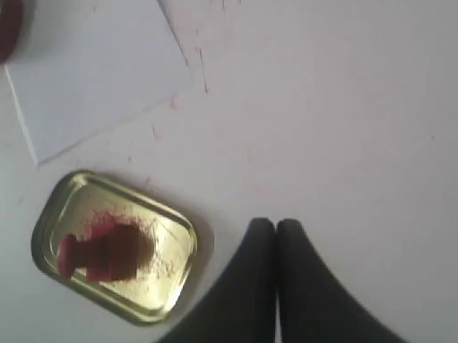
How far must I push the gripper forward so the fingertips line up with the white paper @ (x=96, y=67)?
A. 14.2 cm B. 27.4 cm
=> B. 27.4 cm
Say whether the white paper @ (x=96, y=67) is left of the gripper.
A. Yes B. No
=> A. Yes
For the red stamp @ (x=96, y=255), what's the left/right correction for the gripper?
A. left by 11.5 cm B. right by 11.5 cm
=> A. left by 11.5 cm
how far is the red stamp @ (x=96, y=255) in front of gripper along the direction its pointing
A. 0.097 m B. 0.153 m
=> B. 0.153 m
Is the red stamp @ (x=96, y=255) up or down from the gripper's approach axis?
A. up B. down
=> B. down
